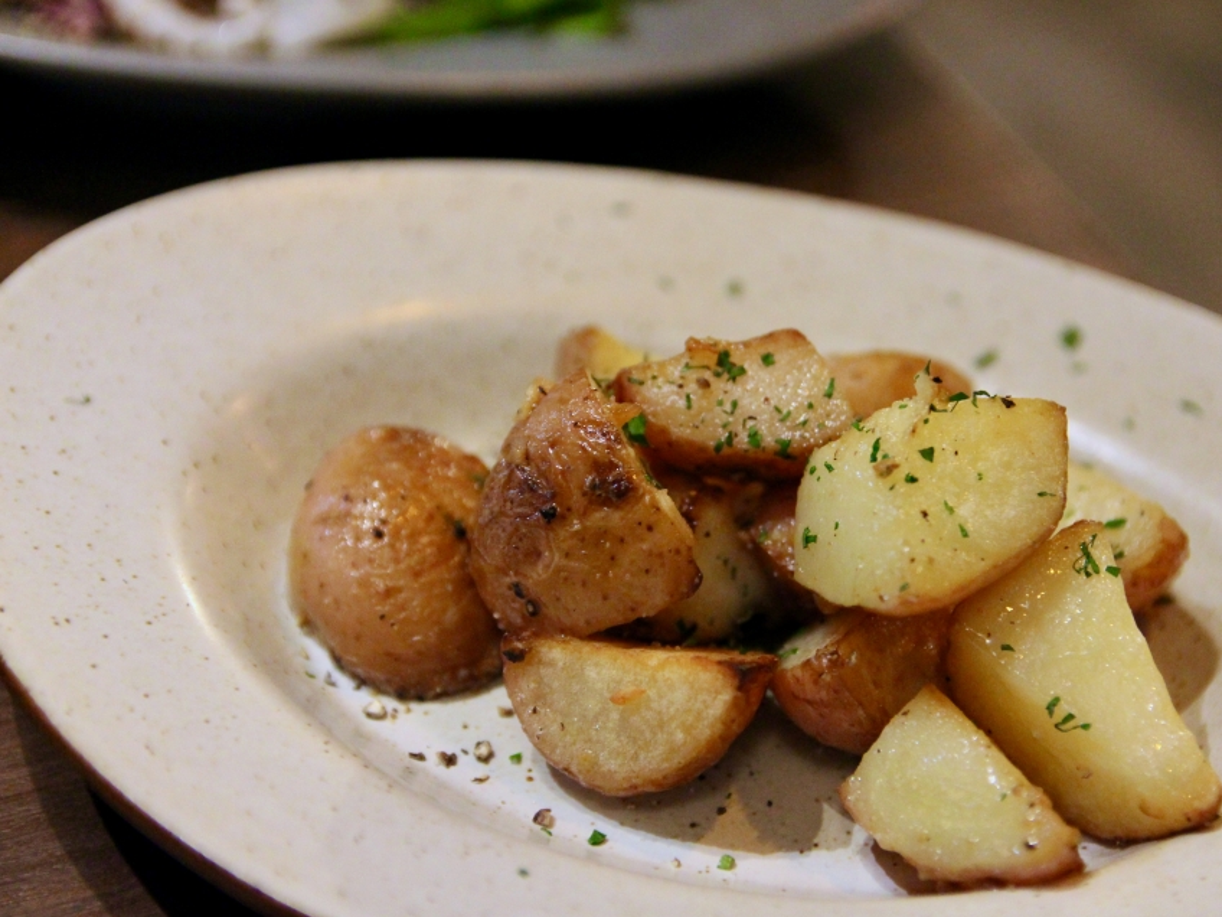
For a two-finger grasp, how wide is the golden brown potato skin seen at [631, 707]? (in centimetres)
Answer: Just about 2.2 centimetres.
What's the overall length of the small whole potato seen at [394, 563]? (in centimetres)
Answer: Probably 4.3 centimetres.
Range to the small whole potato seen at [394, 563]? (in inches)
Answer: Its depth is about 11.0 inches.
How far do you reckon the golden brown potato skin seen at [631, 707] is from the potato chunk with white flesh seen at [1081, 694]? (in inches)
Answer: ~2.6 inches
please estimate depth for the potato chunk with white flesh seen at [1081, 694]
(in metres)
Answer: I'd say 0.259 metres.
